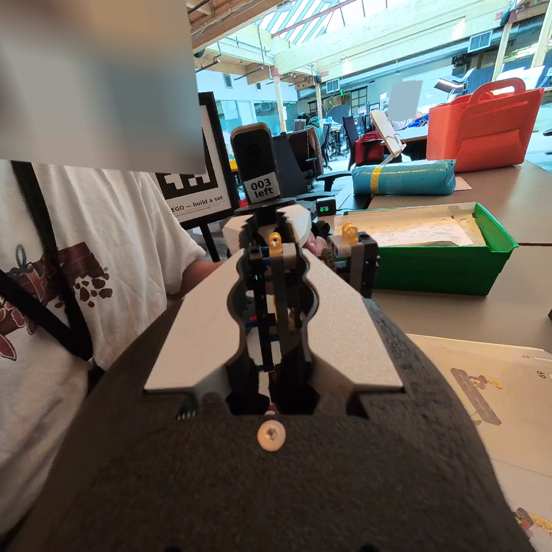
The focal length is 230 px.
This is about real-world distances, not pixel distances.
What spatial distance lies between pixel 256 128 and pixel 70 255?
0.257 metres

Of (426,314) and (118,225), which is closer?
(118,225)

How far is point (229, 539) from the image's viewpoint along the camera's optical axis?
0.122ft

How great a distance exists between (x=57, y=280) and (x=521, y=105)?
147.1cm

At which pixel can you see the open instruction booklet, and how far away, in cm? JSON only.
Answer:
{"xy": [490, 397], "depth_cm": 26.9}

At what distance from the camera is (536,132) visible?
373.9 centimetres

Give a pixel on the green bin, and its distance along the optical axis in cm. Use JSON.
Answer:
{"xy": [442, 268], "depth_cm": 40.0}

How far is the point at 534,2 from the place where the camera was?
164.37 inches

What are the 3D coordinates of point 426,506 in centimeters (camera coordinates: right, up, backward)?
(2.6, -4.0, -4.0)

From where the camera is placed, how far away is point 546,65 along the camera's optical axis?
13.871ft

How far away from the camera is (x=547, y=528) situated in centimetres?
17.5

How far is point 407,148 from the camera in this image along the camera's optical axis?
2.451 m

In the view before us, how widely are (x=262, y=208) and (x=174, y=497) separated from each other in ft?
0.773

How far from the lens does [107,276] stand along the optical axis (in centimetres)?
30.0

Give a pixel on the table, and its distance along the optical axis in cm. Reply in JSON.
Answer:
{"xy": [448, 307], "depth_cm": 40.0}

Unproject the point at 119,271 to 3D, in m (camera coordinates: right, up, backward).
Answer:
(-0.212, 0.006, -0.314)

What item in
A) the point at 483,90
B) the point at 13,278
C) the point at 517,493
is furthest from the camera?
the point at 483,90

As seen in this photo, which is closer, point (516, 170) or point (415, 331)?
point (415, 331)

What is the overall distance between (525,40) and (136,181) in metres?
7.719

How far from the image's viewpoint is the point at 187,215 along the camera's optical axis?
66.2 cm
